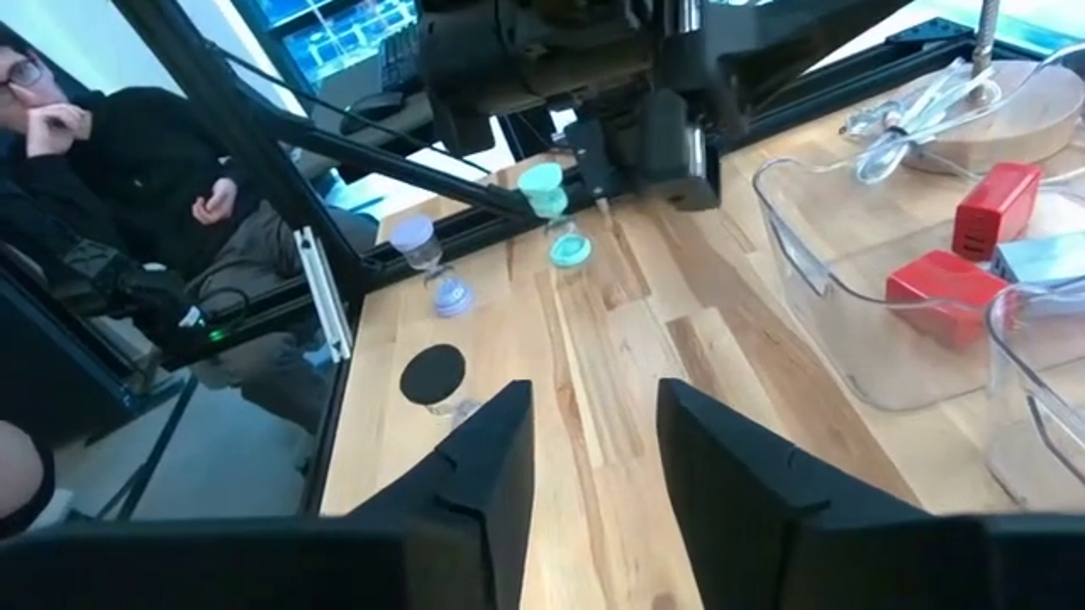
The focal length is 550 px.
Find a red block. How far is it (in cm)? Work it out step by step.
Pixel: (940, 277)
Edge pixels: (922, 330), (961, 257)
Apparent span = sqrt((961 - 922)^2 + (330 - 257)^2) = 83 px
Physical span: about 5.7 cm
Distance from the camera = focal length * physical span / apparent span = 550 * 5.7 / 83 = 37.8 cm
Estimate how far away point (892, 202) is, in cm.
46.9
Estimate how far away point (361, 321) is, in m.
0.631
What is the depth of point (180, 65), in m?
0.483
